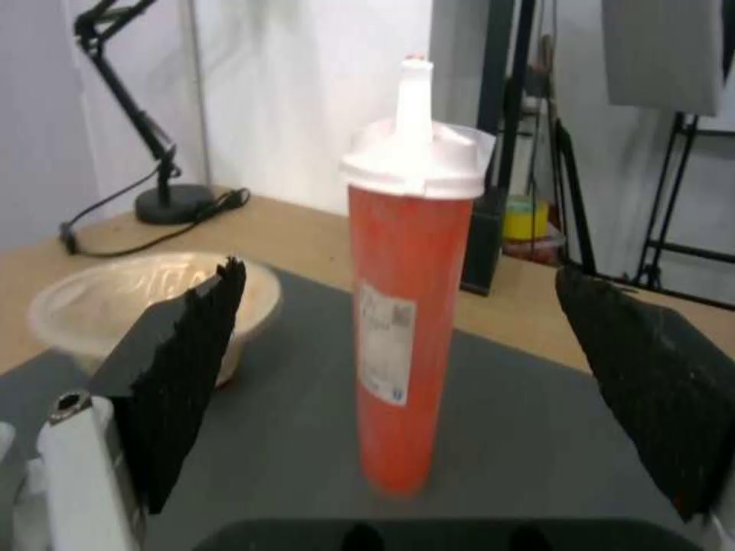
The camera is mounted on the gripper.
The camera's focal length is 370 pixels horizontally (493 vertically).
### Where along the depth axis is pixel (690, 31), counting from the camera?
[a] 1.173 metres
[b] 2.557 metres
[a]

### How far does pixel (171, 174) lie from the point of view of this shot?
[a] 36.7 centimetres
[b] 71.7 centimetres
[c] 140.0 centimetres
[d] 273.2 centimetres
[b]

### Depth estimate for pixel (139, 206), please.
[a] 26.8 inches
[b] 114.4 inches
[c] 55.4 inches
[a]

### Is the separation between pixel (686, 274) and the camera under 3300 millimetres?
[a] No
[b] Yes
[b]

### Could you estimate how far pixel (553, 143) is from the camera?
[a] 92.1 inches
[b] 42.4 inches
[a]

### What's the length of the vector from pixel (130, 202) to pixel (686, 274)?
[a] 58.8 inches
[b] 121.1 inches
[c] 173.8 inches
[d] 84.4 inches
[b]

